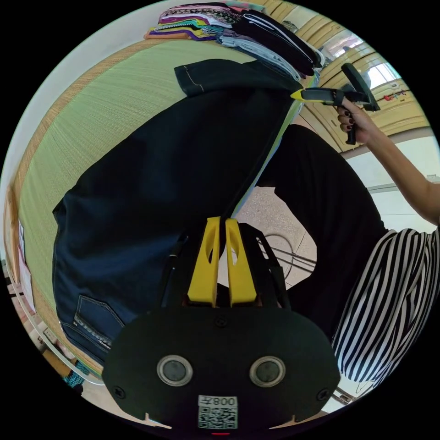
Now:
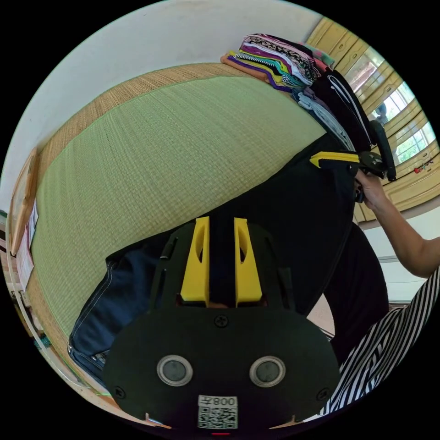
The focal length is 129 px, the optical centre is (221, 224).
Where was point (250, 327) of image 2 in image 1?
on the gripper
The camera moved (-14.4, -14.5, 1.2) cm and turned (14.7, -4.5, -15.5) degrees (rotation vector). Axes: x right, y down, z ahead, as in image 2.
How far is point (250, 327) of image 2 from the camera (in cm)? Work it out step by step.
Same point in image 1: it moves with the camera, so can't triangulate
Depth by eye ≈ 4.5 cm
